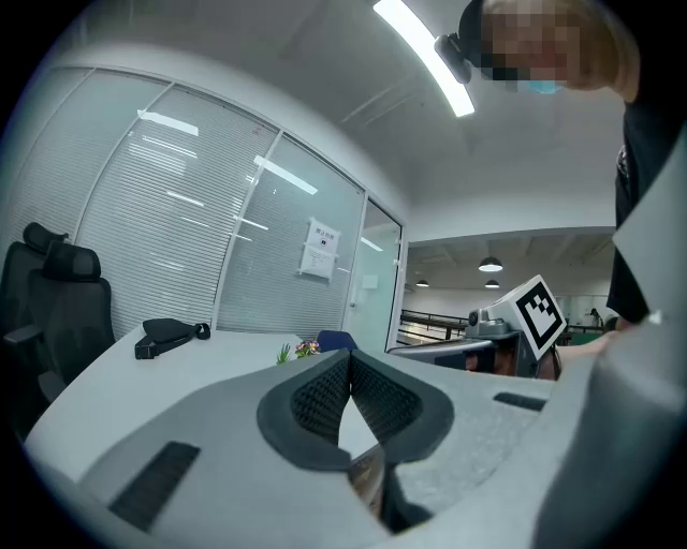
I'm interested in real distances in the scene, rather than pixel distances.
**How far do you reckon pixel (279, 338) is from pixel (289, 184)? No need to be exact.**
about 4 ft

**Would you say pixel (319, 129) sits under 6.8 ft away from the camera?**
yes

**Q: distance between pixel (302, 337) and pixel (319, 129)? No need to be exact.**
about 7 ft

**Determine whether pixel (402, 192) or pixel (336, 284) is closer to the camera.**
pixel (336, 284)

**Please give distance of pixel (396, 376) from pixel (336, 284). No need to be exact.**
about 5 ft

